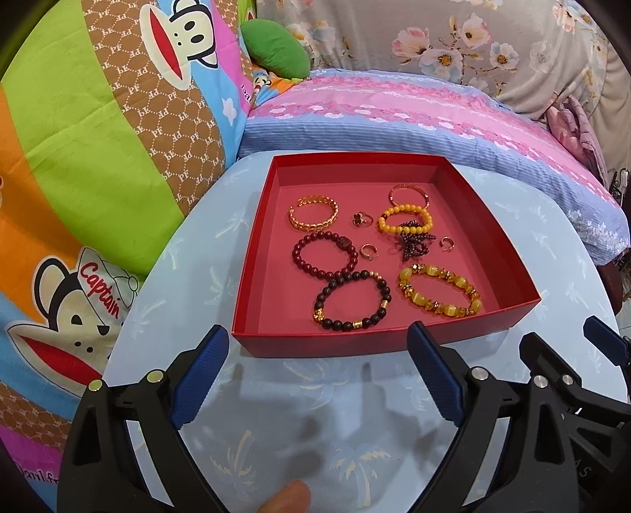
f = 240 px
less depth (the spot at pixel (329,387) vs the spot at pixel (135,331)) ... The spot at pixel (329,387)
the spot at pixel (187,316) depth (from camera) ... 20 centimeters
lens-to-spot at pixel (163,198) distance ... 27 centimeters
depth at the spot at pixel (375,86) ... 68 centimeters
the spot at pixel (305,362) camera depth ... 17 centimeters
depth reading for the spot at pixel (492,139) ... 41 centimeters
